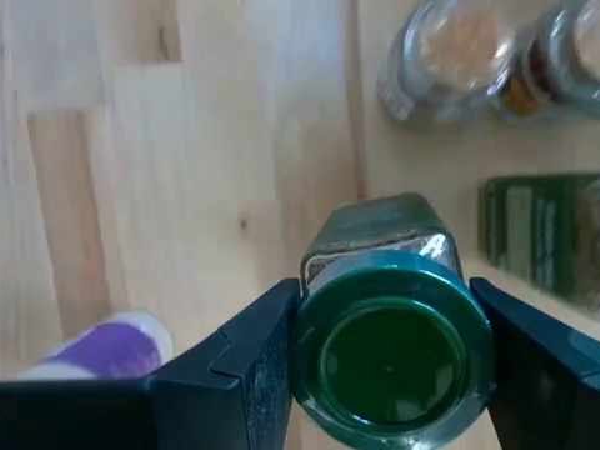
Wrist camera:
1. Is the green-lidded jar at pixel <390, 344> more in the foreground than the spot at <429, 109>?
Yep
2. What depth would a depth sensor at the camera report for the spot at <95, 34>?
Approx. 9.0 inches
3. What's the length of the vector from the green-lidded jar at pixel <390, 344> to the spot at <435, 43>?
Approx. 3.7 inches
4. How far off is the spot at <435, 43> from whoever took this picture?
Approx. 4.8 inches
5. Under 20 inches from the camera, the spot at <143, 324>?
Yep
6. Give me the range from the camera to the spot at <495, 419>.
Approx. 3.1 inches
